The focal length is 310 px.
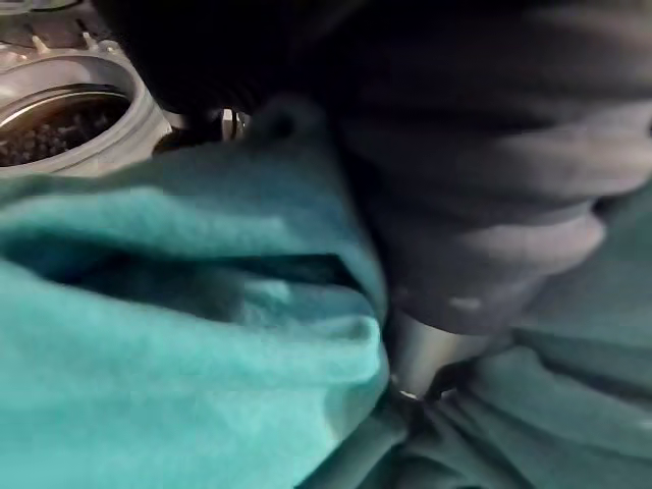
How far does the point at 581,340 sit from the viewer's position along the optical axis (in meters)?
0.068

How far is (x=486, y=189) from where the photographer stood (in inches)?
1.97

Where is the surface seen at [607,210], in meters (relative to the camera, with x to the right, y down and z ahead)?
(0.055, -0.009, 0.061)

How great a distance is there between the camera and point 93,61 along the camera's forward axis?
0.548 metres

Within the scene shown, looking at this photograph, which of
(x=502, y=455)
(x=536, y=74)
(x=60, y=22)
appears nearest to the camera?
(x=536, y=74)

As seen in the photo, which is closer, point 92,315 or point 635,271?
point 92,315

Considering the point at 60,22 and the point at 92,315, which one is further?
the point at 60,22

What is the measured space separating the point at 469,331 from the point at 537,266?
0.81 inches

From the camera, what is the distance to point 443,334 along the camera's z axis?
6.9 centimetres

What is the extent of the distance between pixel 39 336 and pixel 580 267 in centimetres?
9.9

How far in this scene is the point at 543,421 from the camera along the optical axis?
7.3cm

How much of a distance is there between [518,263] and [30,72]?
82.9cm

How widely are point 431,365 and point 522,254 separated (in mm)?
33

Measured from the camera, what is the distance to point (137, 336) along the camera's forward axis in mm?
47

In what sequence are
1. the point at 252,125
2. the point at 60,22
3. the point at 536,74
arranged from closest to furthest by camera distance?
the point at 536,74 < the point at 252,125 < the point at 60,22

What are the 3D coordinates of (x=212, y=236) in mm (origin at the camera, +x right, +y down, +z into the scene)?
(-21, -3, 53)

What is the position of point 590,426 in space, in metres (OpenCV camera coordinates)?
(0.058, 0.039, 0.069)

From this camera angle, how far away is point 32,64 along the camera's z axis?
0.546 metres

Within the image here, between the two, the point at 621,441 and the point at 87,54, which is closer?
the point at 621,441

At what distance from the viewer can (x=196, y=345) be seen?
0.050 meters

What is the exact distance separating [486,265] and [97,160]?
0.479 metres

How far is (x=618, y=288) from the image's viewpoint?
0.064 m

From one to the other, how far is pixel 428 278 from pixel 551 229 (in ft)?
0.075
